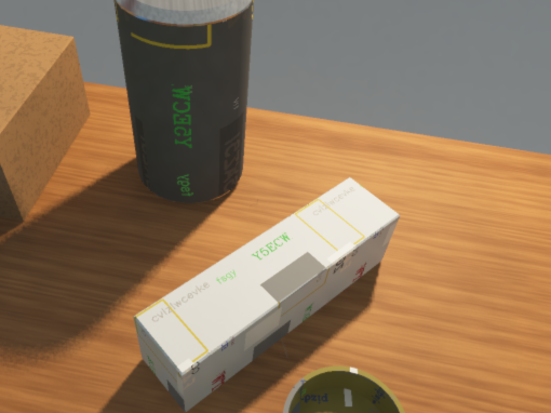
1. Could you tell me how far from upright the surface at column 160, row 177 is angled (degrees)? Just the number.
0
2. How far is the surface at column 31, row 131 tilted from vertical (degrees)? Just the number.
0
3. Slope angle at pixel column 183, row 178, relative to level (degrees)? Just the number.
90
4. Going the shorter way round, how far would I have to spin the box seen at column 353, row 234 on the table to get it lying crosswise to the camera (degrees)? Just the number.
43
